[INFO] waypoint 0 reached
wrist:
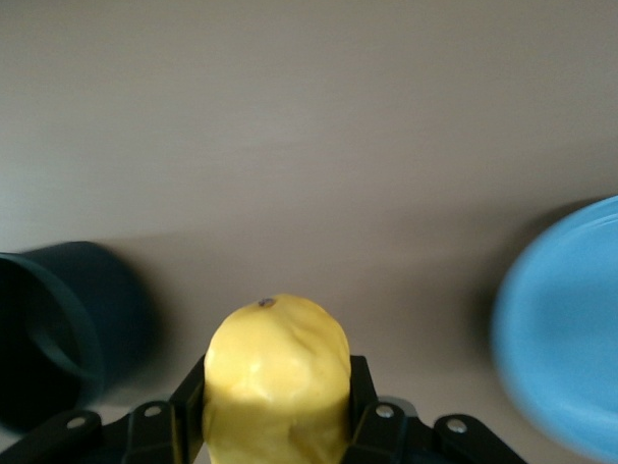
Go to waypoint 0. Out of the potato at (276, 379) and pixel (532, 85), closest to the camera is the potato at (276, 379).
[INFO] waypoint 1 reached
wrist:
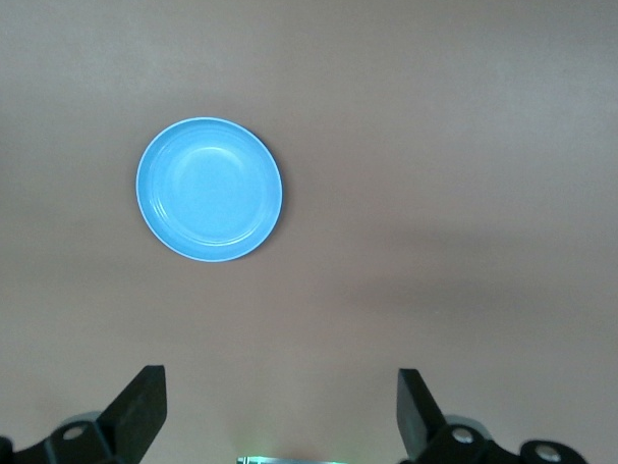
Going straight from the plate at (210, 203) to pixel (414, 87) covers 322 mm.
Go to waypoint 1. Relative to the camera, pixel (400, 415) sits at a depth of 141 mm.
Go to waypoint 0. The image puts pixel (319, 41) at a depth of 308 mm.
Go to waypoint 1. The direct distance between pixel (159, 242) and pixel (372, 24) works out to 421 mm.
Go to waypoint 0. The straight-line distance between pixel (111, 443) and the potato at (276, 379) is 48 mm.
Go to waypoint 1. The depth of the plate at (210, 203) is 558 mm.
